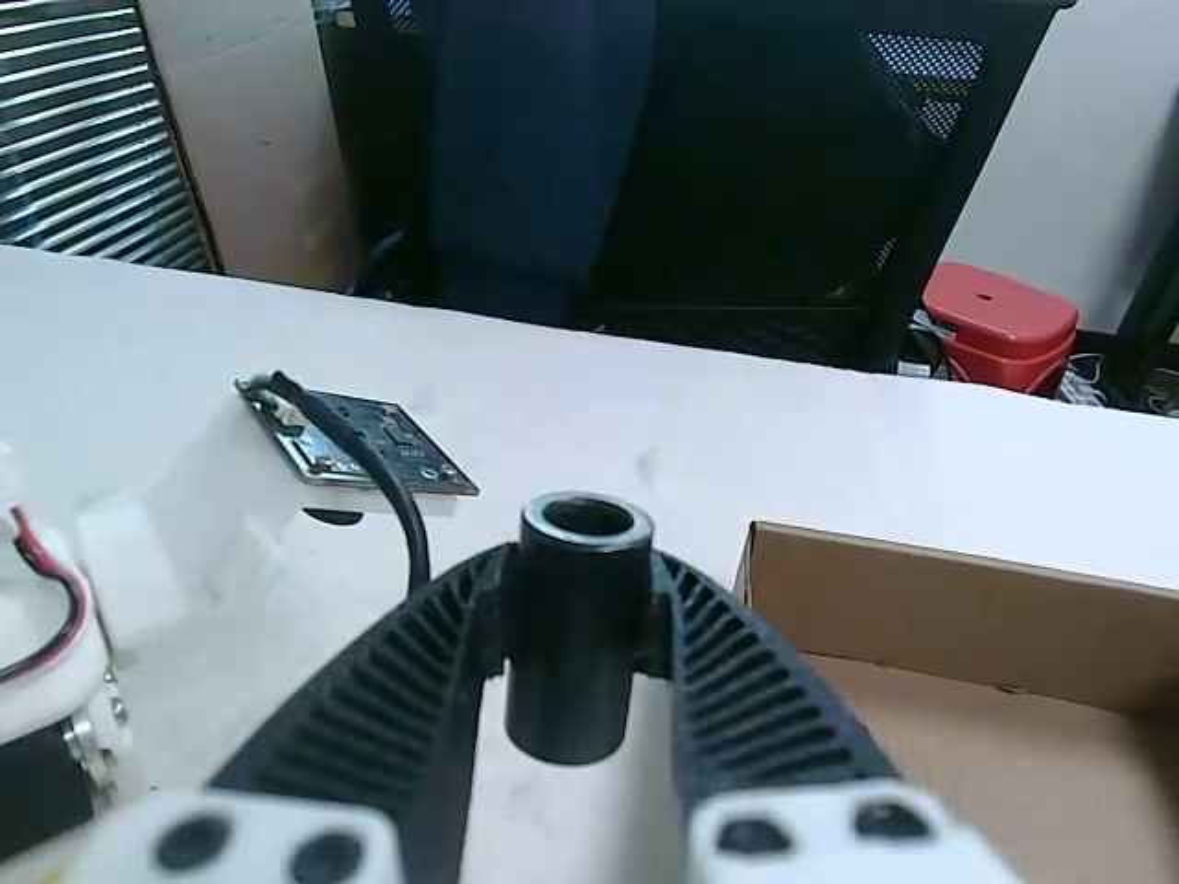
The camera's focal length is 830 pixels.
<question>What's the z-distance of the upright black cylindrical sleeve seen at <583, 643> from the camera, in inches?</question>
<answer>5.0 inches</answer>
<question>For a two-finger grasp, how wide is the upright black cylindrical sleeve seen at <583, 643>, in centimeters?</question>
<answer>2.3 centimeters</answer>
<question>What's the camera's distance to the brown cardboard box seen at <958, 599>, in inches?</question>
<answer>10.3 inches</answer>
